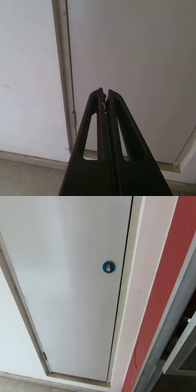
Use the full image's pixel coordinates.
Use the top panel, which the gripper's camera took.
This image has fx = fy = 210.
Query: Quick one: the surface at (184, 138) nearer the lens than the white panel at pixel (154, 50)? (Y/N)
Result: N
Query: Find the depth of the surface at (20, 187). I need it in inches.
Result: 44.2 inches
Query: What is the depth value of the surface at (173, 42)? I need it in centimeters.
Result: 64.3 centimeters
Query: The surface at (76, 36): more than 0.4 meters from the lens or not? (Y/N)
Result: Y
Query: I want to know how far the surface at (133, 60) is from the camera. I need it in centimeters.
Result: 70.4 centimeters
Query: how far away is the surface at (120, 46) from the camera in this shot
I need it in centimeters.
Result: 67.5 centimeters
